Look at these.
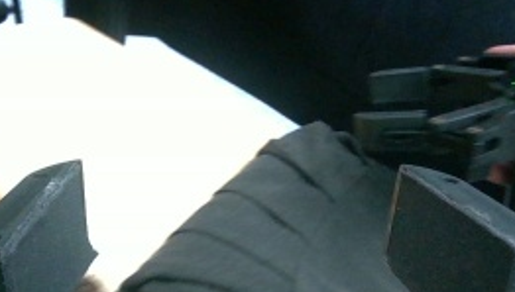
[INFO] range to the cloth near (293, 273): 10 inches
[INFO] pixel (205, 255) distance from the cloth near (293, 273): 2 inches
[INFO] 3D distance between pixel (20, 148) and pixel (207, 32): 47 inches
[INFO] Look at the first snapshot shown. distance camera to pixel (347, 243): 12 inches
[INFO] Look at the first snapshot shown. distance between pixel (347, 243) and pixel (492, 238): 9 inches
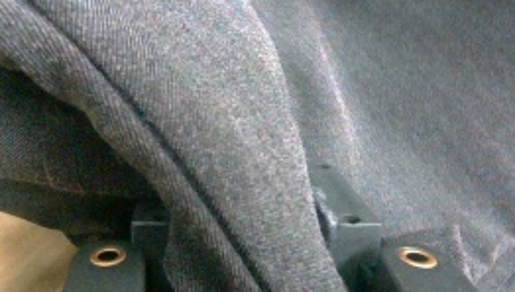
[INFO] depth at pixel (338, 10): 5 inches
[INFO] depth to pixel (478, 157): 5 inches
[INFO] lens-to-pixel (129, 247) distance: 3 inches
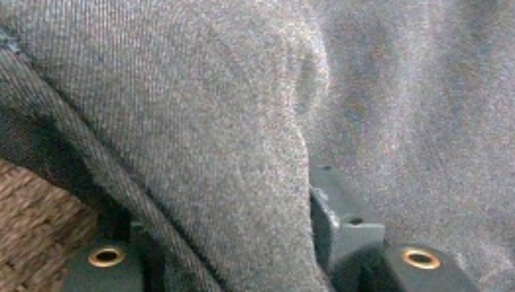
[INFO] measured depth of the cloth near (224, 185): 3 inches
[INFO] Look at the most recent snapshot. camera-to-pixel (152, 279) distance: 3 inches
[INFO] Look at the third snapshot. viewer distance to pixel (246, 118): 3 inches
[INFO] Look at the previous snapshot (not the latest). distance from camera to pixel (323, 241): 3 inches
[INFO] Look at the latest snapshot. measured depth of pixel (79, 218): 8 inches
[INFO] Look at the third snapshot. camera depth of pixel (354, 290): 3 inches
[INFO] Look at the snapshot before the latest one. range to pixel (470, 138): 5 inches
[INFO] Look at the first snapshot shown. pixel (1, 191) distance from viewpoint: 11 inches
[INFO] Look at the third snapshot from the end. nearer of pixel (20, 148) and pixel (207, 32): pixel (20, 148)
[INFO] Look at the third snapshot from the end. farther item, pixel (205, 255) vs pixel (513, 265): pixel (205, 255)
